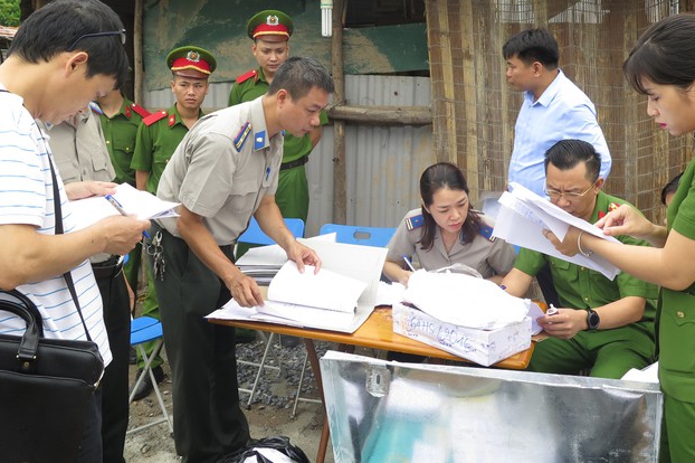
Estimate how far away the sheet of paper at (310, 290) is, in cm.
255.5
